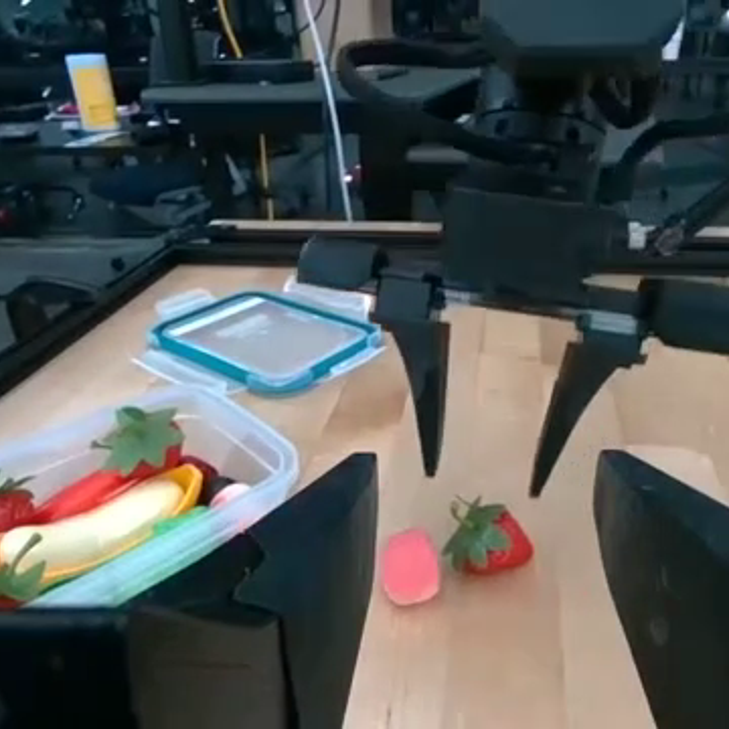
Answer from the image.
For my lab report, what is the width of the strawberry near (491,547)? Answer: 3.5 centimetres
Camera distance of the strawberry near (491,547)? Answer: 29.4 centimetres
